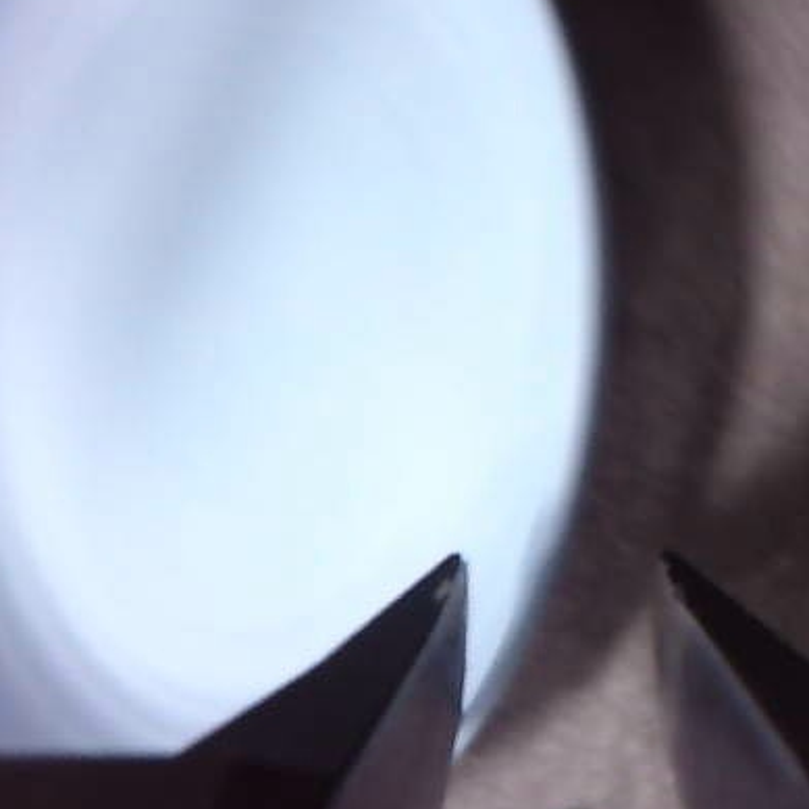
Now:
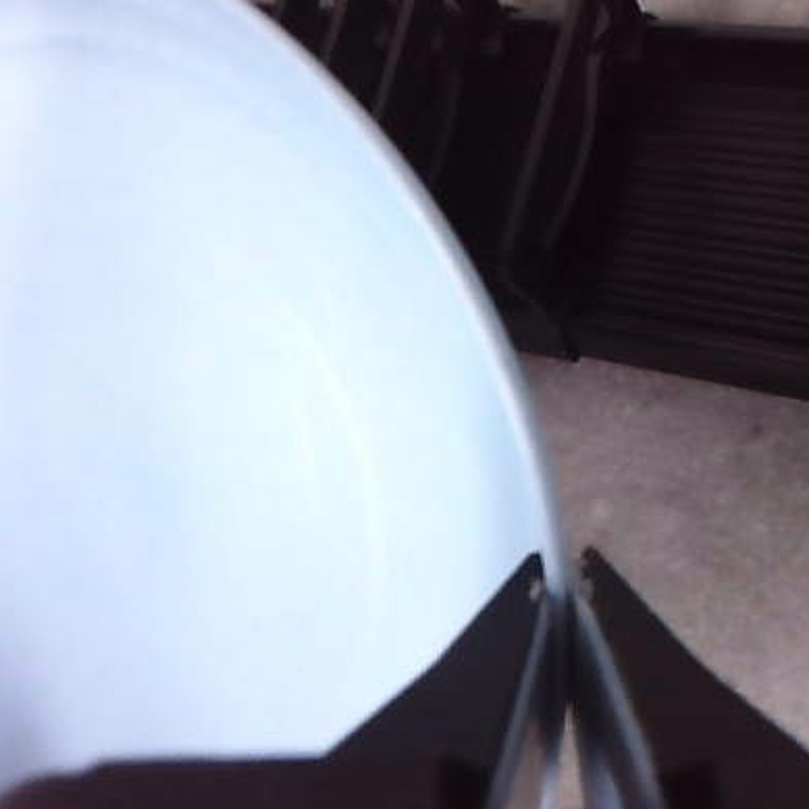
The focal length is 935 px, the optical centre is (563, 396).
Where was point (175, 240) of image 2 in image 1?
out of view
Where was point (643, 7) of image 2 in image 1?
out of view
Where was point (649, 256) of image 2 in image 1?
out of view
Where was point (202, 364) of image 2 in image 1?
out of view
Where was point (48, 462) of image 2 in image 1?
out of view
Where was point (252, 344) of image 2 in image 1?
out of view
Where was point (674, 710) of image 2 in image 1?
on the gripper
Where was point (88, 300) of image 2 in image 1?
out of view
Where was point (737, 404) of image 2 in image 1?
out of view
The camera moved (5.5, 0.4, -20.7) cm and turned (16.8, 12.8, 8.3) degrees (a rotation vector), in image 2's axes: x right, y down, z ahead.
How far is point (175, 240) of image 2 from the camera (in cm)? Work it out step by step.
Same point in image 1: out of view, so can't triangulate
Estimated depth ≈ 15.7 cm
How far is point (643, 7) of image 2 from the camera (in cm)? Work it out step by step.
Same point in image 1: out of view, so can't triangulate
Estimated depth ≈ 34.0 cm
